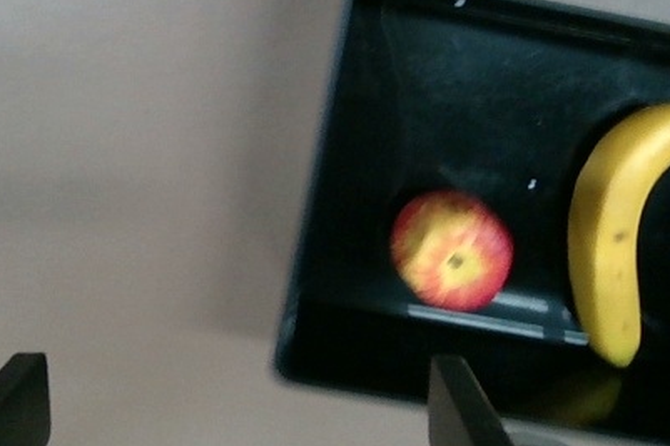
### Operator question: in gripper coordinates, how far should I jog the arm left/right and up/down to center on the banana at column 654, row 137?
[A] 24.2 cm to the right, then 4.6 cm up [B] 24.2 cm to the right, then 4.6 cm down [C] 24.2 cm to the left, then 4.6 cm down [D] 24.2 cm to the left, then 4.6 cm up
A

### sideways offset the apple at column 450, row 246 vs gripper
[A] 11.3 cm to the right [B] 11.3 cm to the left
A

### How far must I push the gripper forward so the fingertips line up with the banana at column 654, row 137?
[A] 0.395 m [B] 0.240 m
B

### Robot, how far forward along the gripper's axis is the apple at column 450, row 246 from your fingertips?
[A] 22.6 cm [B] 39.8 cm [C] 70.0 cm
A

